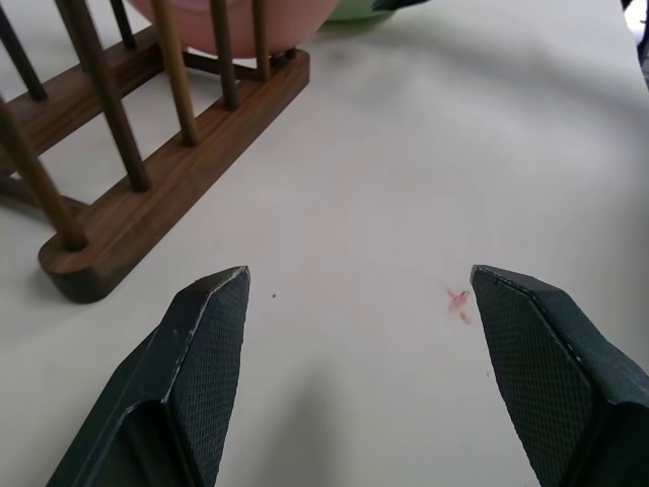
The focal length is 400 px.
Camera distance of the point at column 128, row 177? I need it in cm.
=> Its depth is about 16.8 cm.
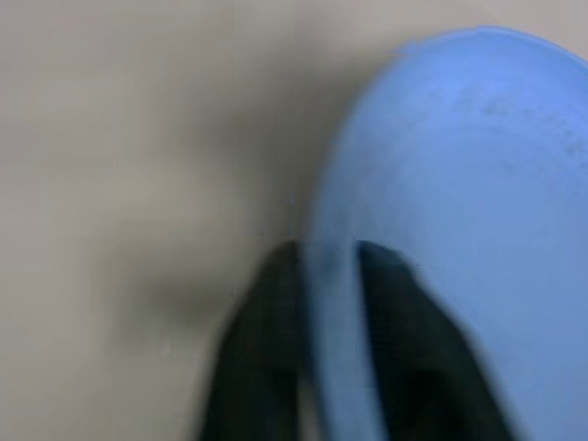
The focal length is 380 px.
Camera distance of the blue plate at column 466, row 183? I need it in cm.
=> Its depth is about 13.3 cm.
